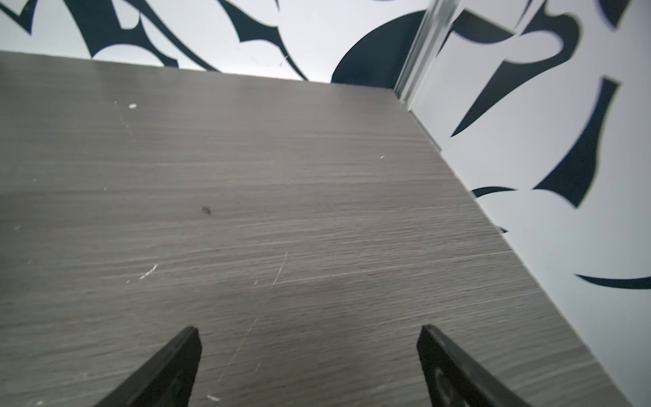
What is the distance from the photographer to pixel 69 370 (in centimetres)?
12.2

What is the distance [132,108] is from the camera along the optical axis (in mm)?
274

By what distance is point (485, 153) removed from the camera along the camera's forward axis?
0.333 meters

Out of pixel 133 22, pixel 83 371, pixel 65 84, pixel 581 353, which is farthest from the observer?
pixel 133 22

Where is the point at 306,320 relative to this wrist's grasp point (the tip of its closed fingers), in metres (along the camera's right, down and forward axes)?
(-0.003, 0.024, 0.063)

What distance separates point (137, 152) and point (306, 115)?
0.209 meters

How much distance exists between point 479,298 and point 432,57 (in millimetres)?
394

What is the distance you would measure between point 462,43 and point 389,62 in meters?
0.117

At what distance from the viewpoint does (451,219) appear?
0.249m

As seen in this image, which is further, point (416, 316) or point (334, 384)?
point (416, 316)

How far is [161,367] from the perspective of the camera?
0.071 metres

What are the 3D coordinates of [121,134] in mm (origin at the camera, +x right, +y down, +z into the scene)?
(-200, -69, 238)

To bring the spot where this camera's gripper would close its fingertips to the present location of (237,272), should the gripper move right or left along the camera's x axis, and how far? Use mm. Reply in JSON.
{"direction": "left", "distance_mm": 55}

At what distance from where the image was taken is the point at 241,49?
1.237 ft

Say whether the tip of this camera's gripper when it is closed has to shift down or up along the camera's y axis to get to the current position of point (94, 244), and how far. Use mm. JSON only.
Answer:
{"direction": "up", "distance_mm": 24}

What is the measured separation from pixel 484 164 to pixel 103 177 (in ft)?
1.503

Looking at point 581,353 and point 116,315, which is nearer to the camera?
point 116,315

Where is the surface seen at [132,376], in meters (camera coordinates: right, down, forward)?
(-0.054, 0.048, 0.068)

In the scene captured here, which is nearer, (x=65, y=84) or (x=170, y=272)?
(x=170, y=272)

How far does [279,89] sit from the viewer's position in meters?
0.373

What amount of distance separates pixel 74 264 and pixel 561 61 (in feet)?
1.590

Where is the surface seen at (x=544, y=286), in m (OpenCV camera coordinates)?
(0.272, 0.090, 0.268)

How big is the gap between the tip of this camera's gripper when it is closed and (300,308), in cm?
7.0

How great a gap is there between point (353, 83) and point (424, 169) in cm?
24.1

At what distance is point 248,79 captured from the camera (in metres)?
0.378

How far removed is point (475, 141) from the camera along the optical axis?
1.138 feet

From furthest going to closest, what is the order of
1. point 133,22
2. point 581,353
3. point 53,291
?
point 133,22
point 581,353
point 53,291
